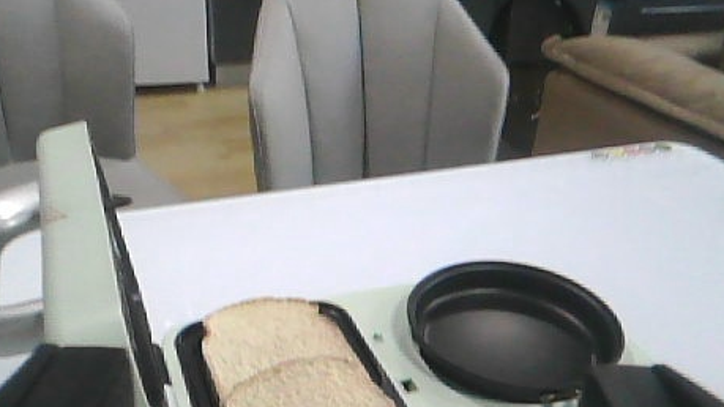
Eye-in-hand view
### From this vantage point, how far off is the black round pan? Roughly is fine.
0.62 metres

